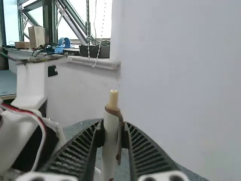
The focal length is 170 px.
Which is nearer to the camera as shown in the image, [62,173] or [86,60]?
[62,173]

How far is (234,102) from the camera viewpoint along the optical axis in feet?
1.240

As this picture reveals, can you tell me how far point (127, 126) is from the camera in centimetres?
11.8

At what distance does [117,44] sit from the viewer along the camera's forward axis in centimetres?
63.5

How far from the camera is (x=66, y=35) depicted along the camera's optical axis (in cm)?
167.6

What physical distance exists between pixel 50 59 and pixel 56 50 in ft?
3.080

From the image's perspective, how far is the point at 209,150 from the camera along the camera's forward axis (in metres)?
0.426

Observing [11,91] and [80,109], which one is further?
[11,91]

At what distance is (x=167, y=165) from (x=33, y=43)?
1634 millimetres

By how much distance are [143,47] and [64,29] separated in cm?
135.3

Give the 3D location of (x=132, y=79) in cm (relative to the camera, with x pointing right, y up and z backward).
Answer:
(2.8, 3.9, -59.7)

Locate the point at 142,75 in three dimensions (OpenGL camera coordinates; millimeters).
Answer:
(61, 50, -561)

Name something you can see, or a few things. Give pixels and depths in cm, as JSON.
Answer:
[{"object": "pen", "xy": [110, 128], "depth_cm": 11.9}]

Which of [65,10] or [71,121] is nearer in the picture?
[71,121]

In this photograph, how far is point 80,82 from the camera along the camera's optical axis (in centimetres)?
85.4

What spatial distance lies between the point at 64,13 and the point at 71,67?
3.008 feet

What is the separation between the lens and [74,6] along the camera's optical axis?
4.774 feet

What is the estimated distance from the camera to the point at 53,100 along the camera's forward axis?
43.90 inches
